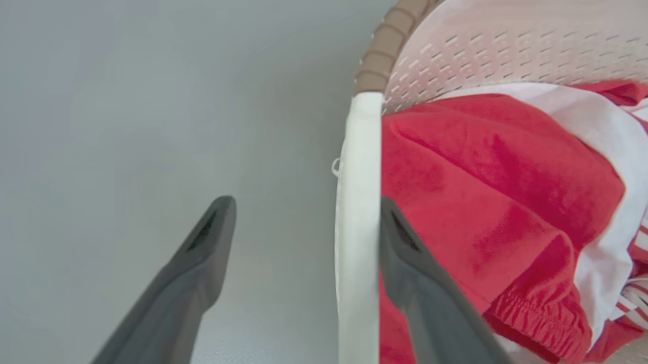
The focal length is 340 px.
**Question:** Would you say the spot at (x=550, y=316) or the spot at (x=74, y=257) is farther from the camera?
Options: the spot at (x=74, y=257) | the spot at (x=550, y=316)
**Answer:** the spot at (x=74, y=257)

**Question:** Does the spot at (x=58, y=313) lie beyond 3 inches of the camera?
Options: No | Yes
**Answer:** Yes

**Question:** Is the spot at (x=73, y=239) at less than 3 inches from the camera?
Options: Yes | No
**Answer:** No

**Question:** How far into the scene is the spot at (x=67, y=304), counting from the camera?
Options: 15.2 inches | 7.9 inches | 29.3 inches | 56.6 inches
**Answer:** 7.9 inches

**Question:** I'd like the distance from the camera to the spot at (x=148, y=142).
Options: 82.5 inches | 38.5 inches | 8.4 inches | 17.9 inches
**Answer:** 8.4 inches

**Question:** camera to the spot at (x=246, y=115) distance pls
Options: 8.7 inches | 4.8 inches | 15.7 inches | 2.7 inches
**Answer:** 8.7 inches

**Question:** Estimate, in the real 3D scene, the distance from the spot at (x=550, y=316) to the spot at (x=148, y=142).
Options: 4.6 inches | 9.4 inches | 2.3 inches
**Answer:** 9.4 inches

